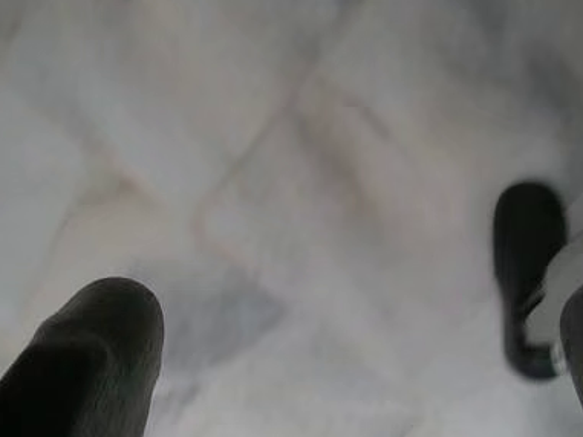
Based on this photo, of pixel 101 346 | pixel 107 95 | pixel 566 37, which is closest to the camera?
pixel 101 346

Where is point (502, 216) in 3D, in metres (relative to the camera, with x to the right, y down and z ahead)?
(0.195, -0.002, 0.568)

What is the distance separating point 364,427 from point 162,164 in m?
0.330

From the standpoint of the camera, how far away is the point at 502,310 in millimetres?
577

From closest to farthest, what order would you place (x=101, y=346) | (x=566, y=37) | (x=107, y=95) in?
1. (x=101, y=346)
2. (x=566, y=37)
3. (x=107, y=95)

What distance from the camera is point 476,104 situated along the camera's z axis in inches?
22.70

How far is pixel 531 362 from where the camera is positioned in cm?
56.1

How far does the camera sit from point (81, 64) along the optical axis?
640 mm

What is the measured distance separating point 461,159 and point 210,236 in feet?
0.831

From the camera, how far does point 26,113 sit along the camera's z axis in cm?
65.3

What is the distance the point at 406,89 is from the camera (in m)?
0.587

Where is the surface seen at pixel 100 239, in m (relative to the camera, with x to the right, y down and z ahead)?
(-0.195, 0.022, 0.646)

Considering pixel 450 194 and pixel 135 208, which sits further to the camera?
pixel 135 208

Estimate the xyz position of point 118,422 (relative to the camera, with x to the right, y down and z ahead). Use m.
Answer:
(-0.022, 0.026, 0.078)

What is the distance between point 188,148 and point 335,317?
21.9cm

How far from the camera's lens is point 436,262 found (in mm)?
587

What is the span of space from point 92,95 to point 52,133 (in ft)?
0.189

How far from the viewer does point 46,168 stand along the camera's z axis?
0.652 m

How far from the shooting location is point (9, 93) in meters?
0.655

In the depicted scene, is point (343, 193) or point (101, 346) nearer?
point (101, 346)

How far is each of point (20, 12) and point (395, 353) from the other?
50.5cm

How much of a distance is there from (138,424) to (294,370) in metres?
0.542

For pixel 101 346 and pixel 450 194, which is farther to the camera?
pixel 450 194
